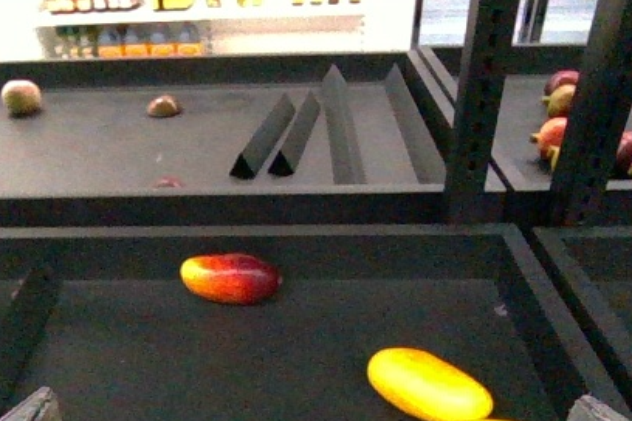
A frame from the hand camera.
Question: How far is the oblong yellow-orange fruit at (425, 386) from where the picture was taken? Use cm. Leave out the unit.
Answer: 60.3

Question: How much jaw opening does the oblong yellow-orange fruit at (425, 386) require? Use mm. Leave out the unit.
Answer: 61

